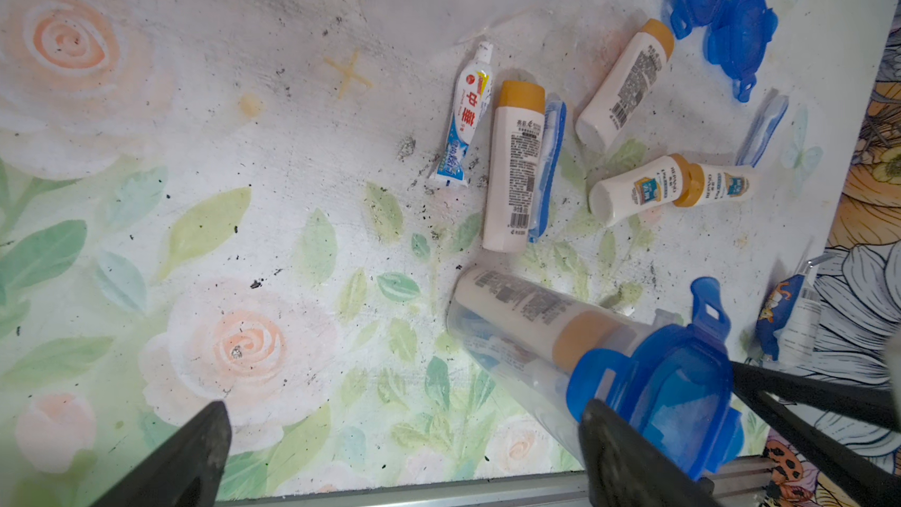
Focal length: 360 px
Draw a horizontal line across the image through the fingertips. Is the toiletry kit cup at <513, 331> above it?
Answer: yes
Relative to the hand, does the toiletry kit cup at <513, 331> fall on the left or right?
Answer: right
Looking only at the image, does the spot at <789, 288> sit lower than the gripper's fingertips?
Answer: no
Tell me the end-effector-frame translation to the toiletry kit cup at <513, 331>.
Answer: right 6.2 cm; down 6.3 cm; forward 10.0 cm
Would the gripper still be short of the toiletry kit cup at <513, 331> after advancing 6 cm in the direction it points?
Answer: yes
